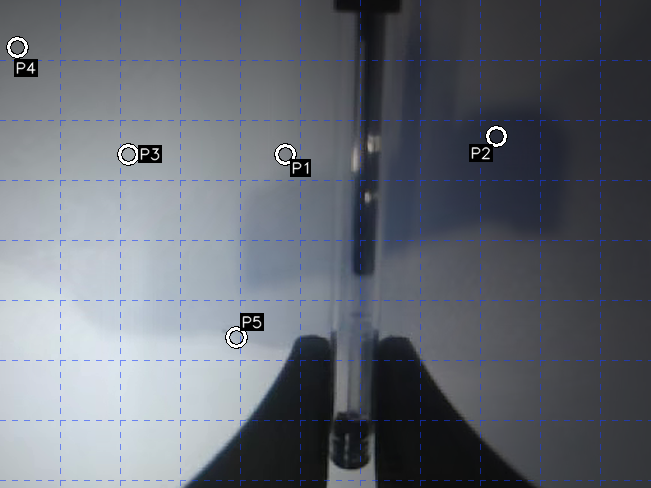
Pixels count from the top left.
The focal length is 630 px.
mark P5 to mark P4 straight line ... 0.071 metres.
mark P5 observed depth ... 0.136 metres.
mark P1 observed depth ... 0.123 metres.
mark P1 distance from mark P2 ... 0.042 metres.
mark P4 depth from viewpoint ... 0.118 metres.
